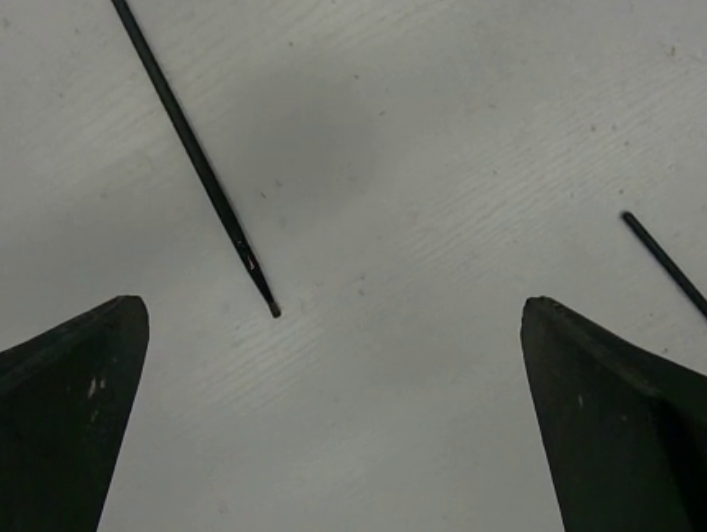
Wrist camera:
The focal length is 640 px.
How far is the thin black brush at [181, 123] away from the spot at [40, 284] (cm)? About 9.0cm.
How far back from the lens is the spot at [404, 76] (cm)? About 25.0cm.
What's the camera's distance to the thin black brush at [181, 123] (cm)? About 24.8cm.
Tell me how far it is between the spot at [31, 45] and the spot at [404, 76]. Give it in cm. About 14.2cm.
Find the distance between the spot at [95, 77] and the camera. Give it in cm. About 24.2cm.
